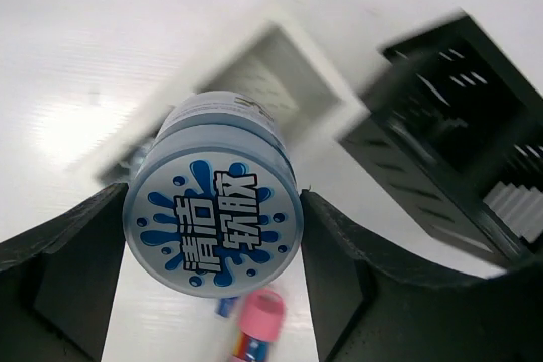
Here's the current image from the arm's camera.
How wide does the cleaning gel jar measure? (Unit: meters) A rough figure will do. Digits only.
0.06

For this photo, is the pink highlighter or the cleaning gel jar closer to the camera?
cleaning gel jar

